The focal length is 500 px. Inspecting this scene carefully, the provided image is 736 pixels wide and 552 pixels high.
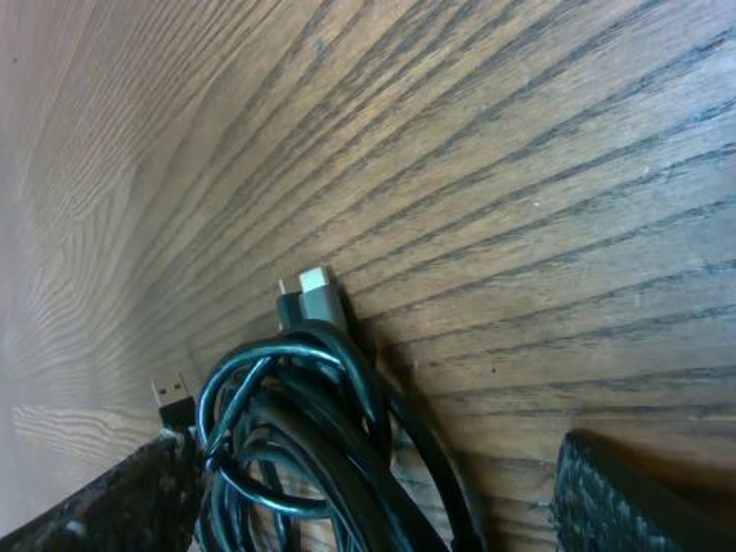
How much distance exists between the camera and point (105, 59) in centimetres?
25.6

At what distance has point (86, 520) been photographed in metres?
0.06

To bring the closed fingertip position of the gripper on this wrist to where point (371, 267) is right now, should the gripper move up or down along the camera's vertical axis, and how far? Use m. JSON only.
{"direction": "up", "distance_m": 0.037}

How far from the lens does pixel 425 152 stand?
0.367ft

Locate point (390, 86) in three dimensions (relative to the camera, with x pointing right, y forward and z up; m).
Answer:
(0.005, 0.117, 0.045)

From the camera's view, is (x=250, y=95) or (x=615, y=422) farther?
(x=250, y=95)

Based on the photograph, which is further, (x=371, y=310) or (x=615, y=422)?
(x=371, y=310)

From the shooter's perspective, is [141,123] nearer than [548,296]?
No

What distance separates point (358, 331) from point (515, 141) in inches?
2.64

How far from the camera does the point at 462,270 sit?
109mm

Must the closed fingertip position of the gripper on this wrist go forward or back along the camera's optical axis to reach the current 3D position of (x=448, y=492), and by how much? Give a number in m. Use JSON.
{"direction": "forward", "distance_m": 0.018}

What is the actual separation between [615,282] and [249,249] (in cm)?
12.4

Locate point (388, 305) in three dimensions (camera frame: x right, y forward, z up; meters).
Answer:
(0.005, 0.127, -0.008)

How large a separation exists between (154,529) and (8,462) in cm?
82.9

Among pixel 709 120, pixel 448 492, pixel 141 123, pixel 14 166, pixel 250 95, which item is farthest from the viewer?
pixel 14 166

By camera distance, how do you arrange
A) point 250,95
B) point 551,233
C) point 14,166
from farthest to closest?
point 14,166 → point 250,95 → point 551,233

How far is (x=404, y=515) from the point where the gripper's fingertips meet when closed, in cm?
1.6

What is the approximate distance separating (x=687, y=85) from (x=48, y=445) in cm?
64.0

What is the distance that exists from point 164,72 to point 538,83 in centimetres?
16.9

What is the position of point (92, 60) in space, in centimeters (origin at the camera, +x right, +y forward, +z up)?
(-14.8, 27.0, 11.6)

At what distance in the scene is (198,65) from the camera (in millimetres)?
184

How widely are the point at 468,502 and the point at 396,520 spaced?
0.079 feet

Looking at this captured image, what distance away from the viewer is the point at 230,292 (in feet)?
0.62

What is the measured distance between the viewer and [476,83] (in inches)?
3.93

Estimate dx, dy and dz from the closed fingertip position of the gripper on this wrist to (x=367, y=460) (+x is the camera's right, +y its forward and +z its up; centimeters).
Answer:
(-0.4, 1.3, -0.6)

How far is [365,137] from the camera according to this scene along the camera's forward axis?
0.12m

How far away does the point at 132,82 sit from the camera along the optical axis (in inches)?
9.16
